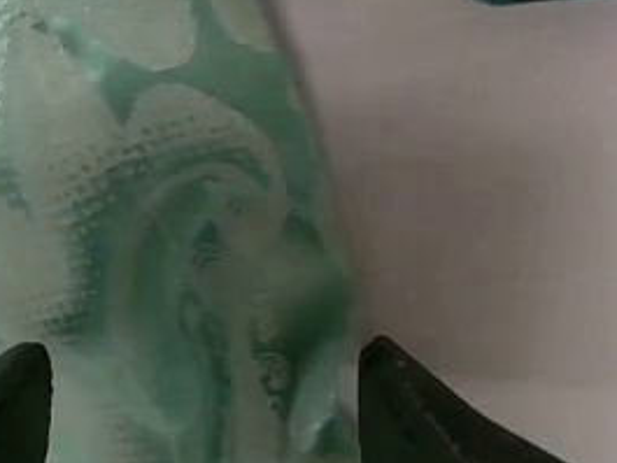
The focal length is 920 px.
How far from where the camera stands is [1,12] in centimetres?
13.3

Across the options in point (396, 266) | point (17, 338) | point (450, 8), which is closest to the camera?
point (450, 8)

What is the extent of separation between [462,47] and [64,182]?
0.213ft

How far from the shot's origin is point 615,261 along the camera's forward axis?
13.3 centimetres

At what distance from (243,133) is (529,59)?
40 mm

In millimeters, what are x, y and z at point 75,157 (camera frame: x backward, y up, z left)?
(-142, 12, 36)

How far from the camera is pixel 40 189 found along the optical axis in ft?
0.480

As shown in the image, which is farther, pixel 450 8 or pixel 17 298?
pixel 17 298

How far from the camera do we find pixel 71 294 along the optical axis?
155 mm

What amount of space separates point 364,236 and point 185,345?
0.120 feet

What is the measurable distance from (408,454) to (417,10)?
0.189 ft

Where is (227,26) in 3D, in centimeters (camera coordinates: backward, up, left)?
(-12.5, 2.8, 1.1)

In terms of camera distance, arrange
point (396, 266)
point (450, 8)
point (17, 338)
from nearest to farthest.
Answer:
point (450, 8)
point (396, 266)
point (17, 338)

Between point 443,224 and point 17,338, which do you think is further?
point 17,338

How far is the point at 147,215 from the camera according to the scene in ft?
0.470

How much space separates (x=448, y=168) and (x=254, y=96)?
0.096ft

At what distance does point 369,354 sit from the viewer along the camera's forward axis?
0.140m

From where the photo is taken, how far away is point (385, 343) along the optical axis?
5.49 inches

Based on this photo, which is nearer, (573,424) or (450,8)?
(450,8)

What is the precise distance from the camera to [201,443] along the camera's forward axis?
0.534 ft

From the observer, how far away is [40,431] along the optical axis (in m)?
0.138

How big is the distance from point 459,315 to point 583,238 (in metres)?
0.022

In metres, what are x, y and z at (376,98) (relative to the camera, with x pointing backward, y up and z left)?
(-0.130, 0.019, -0.009)
